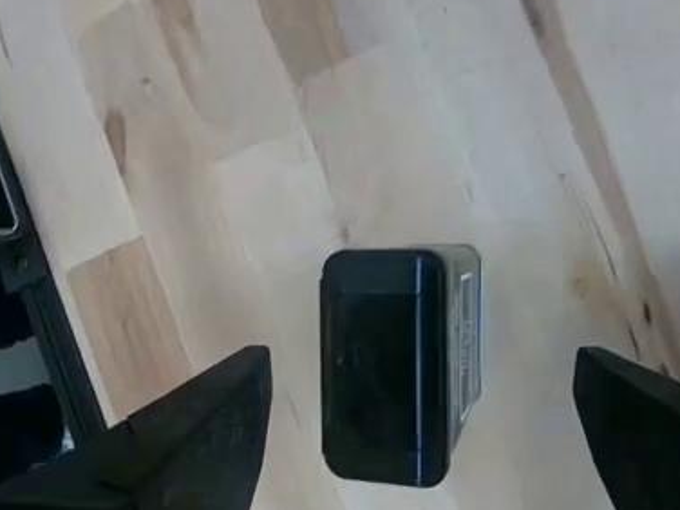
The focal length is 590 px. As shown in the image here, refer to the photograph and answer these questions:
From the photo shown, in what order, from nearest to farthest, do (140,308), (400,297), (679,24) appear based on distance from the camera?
1. (400,297)
2. (679,24)
3. (140,308)

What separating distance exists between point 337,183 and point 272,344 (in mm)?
70

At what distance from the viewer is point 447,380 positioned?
0.141 meters

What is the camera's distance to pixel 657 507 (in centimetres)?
7.8

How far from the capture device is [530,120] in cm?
20.5

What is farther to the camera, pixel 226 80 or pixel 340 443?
pixel 226 80

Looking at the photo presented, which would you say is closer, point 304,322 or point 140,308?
point 304,322

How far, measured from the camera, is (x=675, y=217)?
19.0 cm

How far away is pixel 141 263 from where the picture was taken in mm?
259

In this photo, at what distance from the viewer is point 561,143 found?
0.202 meters

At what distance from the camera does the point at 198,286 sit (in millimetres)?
250

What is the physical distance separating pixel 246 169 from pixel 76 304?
104mm

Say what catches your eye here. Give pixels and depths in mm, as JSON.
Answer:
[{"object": "small black box", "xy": [396, 364], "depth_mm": 138}]

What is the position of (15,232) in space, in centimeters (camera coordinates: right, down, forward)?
(-14.2, -1.0, 26.3)

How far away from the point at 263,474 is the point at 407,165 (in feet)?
0.457

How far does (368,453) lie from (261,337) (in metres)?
0.109

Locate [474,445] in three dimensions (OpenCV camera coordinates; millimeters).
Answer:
(50, 71, 213)

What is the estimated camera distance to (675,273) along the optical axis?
0.624 ft
